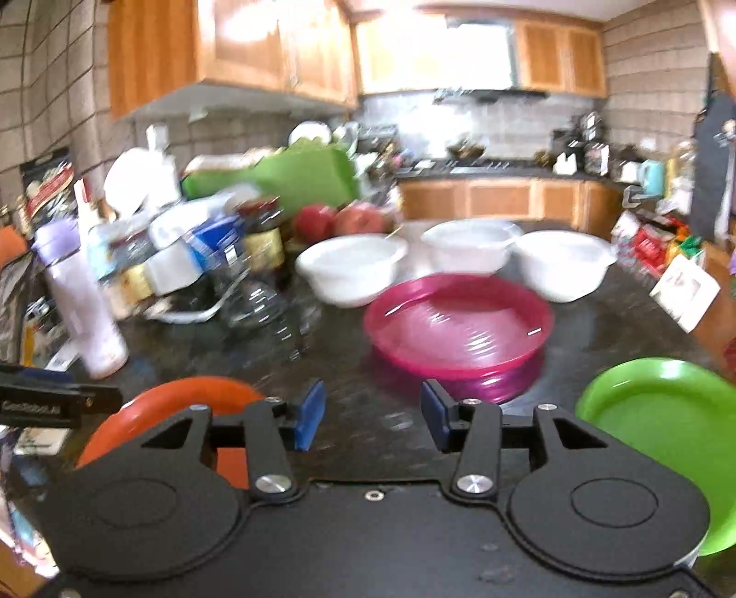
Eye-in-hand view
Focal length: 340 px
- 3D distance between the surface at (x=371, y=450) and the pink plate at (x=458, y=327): 0.17 m
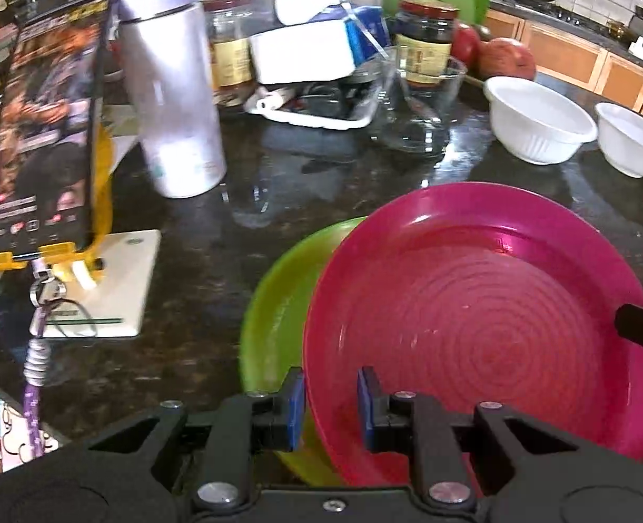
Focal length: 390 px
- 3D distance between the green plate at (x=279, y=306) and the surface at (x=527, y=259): 0.14 m
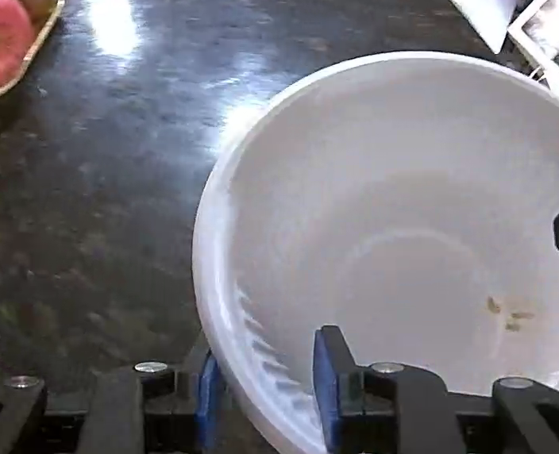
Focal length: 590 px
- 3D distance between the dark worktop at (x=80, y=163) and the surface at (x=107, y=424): 0.34 m
